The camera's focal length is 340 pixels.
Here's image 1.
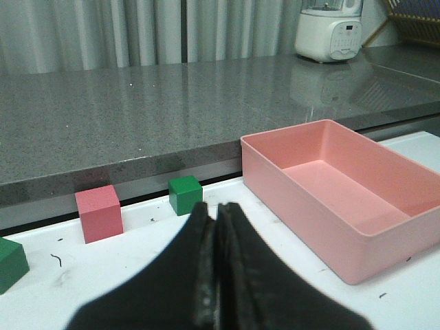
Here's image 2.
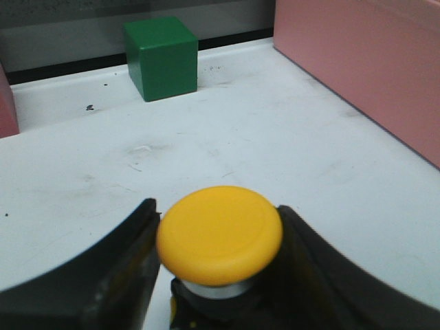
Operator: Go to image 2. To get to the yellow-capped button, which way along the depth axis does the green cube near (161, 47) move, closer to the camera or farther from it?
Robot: closer
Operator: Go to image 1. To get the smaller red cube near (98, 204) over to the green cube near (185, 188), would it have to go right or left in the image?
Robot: right
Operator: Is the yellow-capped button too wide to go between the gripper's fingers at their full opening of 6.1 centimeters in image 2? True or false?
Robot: false
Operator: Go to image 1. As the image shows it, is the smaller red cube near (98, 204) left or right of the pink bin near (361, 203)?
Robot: left
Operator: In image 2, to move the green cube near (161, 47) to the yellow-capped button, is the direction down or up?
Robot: down
